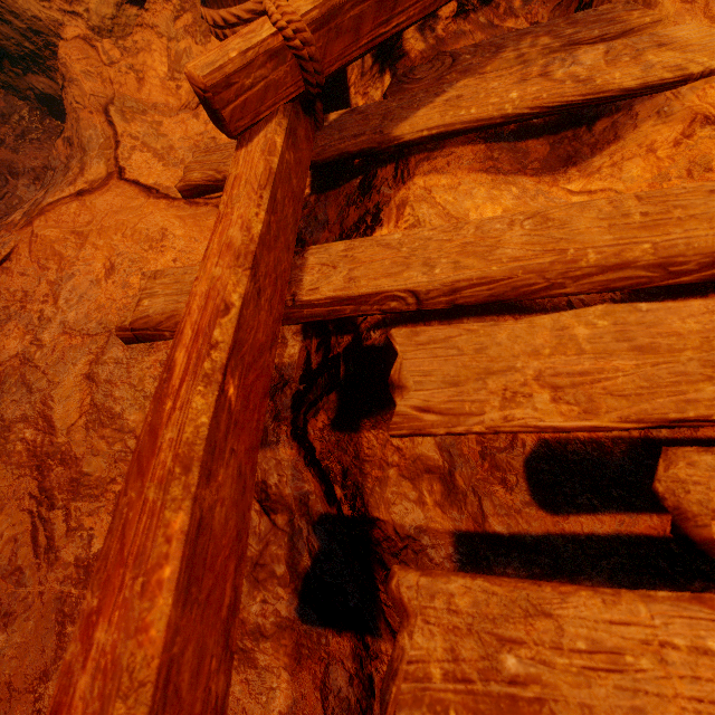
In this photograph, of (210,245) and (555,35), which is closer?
(210,245)

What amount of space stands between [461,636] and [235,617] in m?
0.37

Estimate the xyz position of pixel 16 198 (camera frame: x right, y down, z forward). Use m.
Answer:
(-2.52, -1.17, 2.64)

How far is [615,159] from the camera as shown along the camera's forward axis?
44.9 inches

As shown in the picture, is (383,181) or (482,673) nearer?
(482,673)

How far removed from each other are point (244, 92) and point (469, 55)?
89 centimetres

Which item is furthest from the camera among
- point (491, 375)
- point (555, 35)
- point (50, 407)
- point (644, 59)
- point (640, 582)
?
point (50, 407)

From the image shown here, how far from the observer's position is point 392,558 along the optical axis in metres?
0.98

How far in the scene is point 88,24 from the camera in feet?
6.92

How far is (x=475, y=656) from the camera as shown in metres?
0.52

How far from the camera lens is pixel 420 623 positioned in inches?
21.8

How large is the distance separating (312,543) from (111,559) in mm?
673

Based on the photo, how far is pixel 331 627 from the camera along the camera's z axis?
3.44 ft

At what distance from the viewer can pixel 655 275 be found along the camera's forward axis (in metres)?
0.75

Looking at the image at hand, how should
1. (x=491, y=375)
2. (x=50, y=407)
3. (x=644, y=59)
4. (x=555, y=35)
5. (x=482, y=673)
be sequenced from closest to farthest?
(x=482, y=673) < (x=491, y=375) < (x=644, y=59) < (x=555, y=35) < (x=50, y=407)

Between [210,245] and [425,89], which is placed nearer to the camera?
[210,245]

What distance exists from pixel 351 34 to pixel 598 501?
1466 mm

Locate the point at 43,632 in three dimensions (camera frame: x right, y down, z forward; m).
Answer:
(-1.00, 0.87, 1.13)

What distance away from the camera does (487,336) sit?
0.76 metres

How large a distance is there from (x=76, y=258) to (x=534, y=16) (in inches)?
94.9

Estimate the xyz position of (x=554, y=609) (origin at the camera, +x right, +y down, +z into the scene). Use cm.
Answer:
(29, 37, 52)

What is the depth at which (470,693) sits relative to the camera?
0.50 m

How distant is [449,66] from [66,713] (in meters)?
1.90
